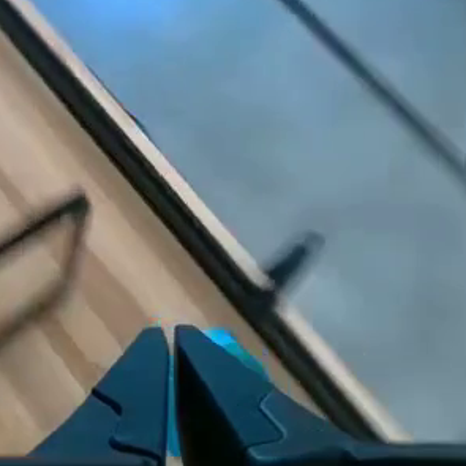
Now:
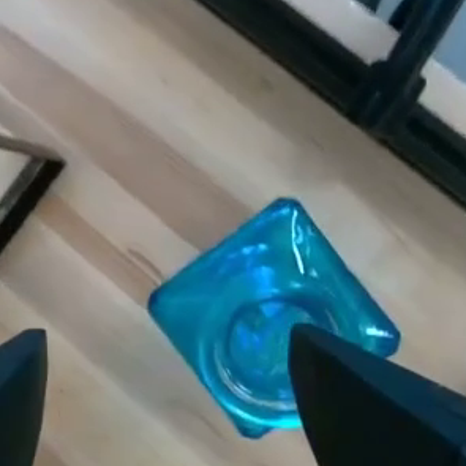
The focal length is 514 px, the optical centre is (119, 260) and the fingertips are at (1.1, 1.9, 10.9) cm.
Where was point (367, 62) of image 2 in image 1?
[261, 290]
